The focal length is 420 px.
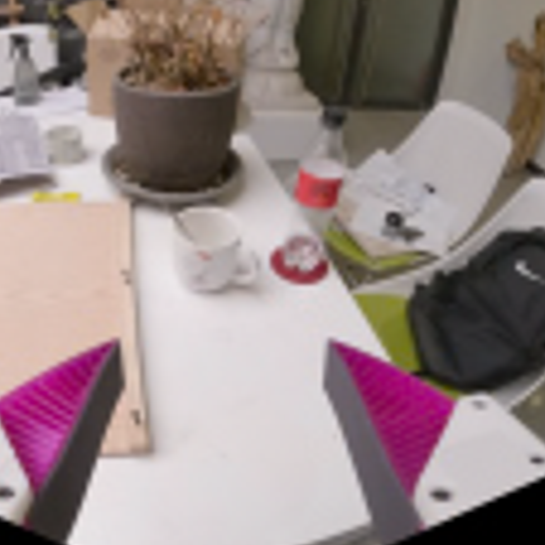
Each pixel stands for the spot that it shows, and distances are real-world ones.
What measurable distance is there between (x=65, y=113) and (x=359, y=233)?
87.5 cm

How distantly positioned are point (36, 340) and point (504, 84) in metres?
3.91

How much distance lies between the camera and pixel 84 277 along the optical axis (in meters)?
0.54

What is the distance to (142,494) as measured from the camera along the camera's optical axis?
13.86 inches

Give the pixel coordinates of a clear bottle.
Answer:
(26, 84)

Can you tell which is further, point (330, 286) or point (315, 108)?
point (315, 108)

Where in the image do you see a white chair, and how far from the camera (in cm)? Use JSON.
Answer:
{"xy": [436, 176], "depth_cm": 136.8}

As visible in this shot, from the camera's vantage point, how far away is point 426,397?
0.12 m

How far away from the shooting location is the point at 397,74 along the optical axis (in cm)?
341.8

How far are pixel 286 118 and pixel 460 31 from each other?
248.2 cm

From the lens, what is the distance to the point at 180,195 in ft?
2.17

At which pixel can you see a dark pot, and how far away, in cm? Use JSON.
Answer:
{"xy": [176, 132], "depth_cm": 62.3}

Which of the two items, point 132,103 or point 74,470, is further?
point 132,103

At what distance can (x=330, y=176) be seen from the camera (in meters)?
0.52

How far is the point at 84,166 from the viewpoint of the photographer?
2.517 feet

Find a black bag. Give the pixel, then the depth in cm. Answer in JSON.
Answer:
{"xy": [499, 306], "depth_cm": 83.6}

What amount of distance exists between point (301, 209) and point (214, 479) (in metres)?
0.35

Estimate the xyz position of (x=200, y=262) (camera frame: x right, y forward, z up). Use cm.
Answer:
(-9.0, 52.2, 1.1)

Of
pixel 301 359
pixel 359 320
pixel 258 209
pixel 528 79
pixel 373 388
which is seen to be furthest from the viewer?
pixel 528 79

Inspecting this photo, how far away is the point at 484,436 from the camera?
0.296 ft

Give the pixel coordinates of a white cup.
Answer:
(209, 248)

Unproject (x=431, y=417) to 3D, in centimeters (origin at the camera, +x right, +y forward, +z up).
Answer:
(4.4, 10.7, -4.2)
